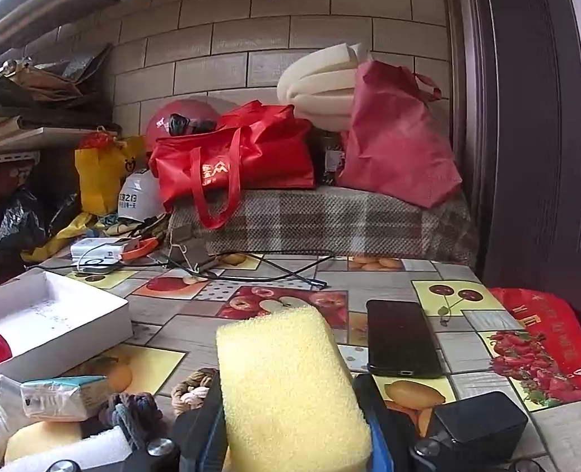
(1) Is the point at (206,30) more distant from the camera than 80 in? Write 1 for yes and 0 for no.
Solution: 0
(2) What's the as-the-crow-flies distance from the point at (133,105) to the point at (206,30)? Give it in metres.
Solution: about 0.386 m
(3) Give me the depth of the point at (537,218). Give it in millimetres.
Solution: about 641 mm
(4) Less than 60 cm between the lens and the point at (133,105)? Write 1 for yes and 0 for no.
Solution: 0
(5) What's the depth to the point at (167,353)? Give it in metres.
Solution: about 0.320 m
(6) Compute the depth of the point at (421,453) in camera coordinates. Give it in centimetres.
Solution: about 6.4 cm
